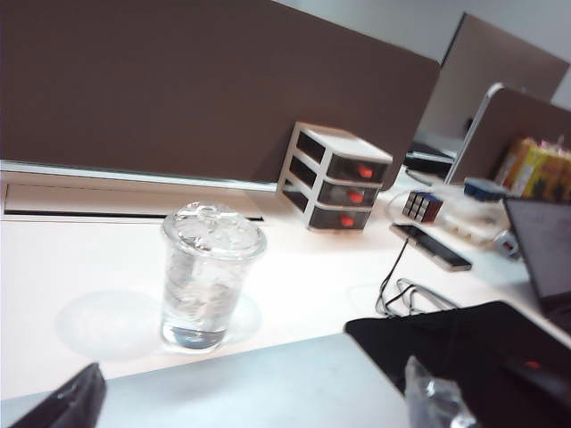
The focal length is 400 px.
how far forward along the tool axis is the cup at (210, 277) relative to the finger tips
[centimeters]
Roughly 21.1 cm.
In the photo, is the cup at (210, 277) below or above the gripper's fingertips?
In the photo, the cup at (210, 277) is above the gripper's fingertips.
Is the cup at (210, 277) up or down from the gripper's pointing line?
Shift down.
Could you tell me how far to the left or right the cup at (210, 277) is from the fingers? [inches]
About 2.5 in left.
